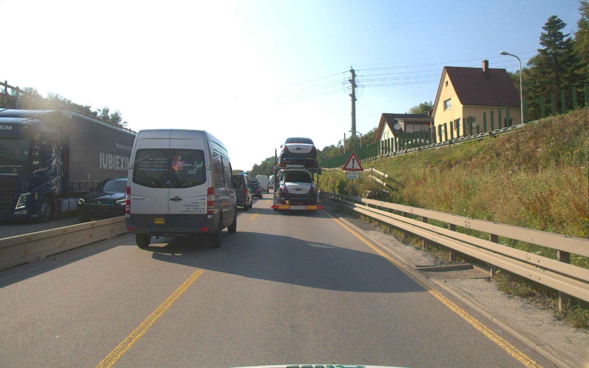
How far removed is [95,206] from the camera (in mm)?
17928

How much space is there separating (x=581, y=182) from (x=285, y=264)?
7195 millimetres

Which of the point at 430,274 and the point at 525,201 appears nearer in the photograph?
the point at 430,274

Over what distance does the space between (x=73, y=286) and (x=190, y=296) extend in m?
1.96

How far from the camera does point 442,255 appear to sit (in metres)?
10.2

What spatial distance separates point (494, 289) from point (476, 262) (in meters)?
2.40

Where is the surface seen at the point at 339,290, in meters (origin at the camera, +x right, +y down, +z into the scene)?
(0.57, 1.51, 7.17)

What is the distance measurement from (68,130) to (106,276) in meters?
13.2

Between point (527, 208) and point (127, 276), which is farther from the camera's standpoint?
point (527, 208)

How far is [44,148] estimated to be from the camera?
17603mm

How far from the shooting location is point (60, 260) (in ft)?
31.9

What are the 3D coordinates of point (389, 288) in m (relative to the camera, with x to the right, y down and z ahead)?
(1.33, 1.51, 7.33)

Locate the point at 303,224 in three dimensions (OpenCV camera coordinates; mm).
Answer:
(165, 1572, 18759)

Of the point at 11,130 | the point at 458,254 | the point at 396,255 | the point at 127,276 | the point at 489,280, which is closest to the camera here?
the point at 489,280

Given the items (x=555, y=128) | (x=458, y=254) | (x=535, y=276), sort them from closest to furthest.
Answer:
1. (x=535, y=276)
2. (x=458, y=254)
3. (x=555, y=128)

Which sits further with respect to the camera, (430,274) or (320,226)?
(320,226)

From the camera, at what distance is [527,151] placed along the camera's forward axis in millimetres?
22288

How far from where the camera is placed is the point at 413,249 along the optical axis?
1117 centimetres

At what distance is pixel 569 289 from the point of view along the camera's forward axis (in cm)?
523

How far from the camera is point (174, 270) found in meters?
8.68

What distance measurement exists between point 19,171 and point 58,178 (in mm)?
2107

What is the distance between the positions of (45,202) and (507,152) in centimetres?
1994

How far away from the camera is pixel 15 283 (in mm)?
7388
